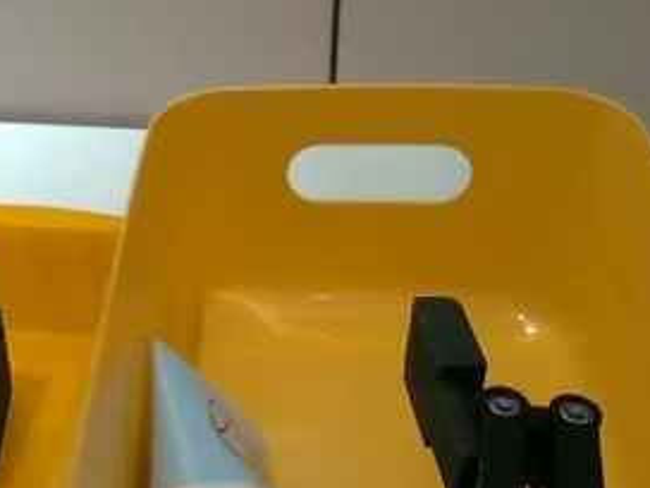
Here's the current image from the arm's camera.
Quick one: depth of the surface at (581,355) (m)? Answer: Maybe 0.446 meters.
distance from camera to the pouch at pixel (192,455) (m)? Answer: Its depth is about 0.334 meters.
The surface at (41,29) is less than 0.2 meters from camera, true? Answer: No.
I'd like the distance from the camera to the surface at (524,271). (Unit: m) Answer: About 0.469 meters.
